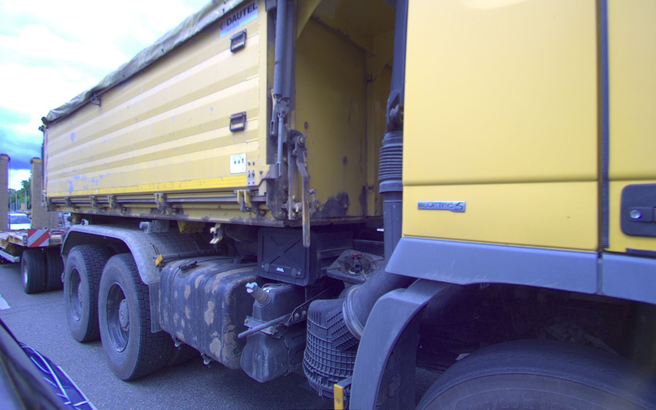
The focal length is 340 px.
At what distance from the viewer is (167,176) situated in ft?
7.03

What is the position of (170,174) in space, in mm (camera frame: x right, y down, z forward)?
(-921, -173, 2059)

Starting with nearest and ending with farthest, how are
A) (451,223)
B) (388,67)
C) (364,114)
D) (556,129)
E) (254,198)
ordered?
(556,129), (388,67), (254,198), (364,114), (451,223)

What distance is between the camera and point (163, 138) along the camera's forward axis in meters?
1.89

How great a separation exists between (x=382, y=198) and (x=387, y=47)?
0.52m

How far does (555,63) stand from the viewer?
1.01m

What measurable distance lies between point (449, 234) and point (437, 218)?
0.51ft

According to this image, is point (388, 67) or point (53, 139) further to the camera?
point (53, 139)

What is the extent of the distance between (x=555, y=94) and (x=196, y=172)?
1.83m

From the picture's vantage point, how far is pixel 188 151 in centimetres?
173

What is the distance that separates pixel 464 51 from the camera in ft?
4.17

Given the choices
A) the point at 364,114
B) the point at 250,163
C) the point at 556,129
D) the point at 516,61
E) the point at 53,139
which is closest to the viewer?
the point at 556,129

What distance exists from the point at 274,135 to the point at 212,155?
623 mm

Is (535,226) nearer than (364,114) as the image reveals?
No

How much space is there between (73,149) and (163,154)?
2.40m

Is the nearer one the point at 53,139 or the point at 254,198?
the point at 254,198

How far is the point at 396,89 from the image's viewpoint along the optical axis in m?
1.24

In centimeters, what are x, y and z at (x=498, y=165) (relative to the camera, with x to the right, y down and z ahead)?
(59, -12, 115)

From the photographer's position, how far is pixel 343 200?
2.00 m

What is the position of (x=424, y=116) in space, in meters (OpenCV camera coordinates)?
(0.84, -0.70, 2.79)

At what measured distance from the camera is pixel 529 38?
109cm

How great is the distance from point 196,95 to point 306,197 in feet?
2.37

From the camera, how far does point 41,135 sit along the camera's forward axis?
15.1 ft
